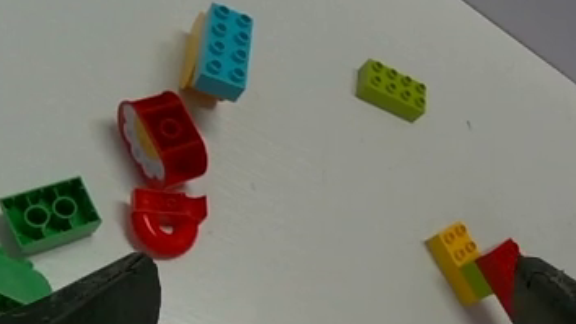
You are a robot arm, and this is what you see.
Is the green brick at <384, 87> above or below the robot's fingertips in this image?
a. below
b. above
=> b. above
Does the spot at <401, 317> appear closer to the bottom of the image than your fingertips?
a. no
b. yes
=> b. yes
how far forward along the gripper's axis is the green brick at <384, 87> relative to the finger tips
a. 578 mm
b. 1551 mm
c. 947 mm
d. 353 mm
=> d. 353 mm
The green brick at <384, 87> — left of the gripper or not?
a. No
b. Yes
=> a. No
